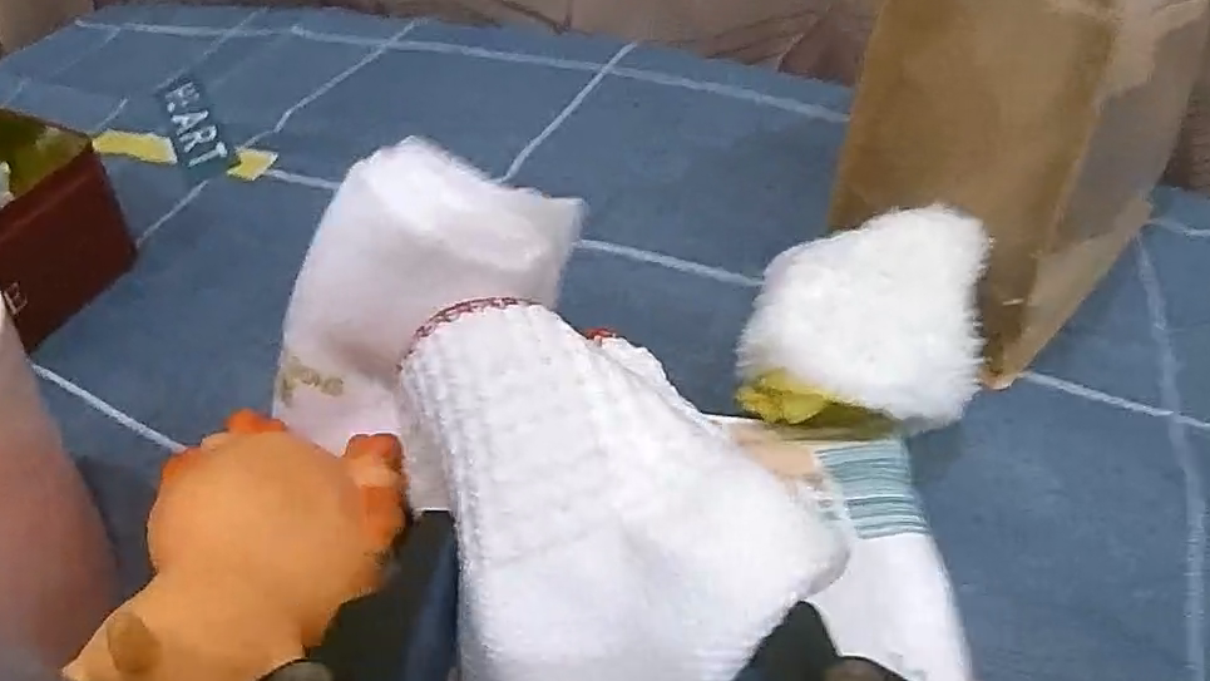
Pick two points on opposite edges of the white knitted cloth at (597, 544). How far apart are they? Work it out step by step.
Real size ≈ 4.7 cm
Endpoints: (462, 575), (803, 498)
Size in pixels = √((803 − 462)² + (575 − 498)²) = 350 px
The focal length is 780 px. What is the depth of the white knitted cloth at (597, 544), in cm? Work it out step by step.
Depth = focal length × real size / size in pixels = 780 × 4.7 / 350 = 10.5 cm
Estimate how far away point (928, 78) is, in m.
0.179
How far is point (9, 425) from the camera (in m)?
0.118
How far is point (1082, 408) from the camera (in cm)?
19.6
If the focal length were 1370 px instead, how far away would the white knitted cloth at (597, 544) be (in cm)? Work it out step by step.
Depth = focal length × real size / size in pixels = 1370 × 4.7 / 350 = 18.4 cm
